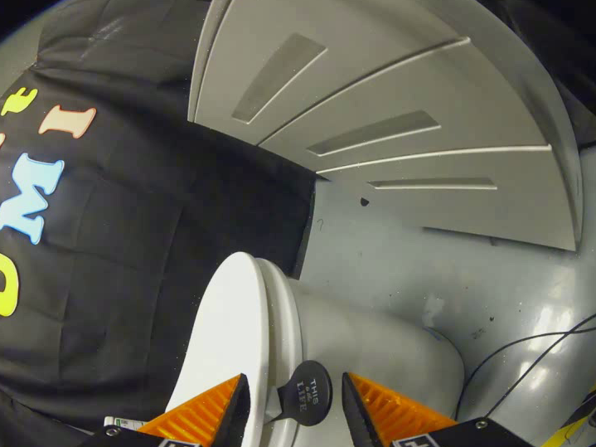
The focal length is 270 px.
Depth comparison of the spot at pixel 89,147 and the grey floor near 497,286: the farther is the spot at pixel 89,147.
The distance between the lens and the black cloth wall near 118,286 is 84 cm.
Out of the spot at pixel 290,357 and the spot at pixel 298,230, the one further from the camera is the spot at pixel 298,230.
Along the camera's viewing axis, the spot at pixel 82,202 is 82 cm out.
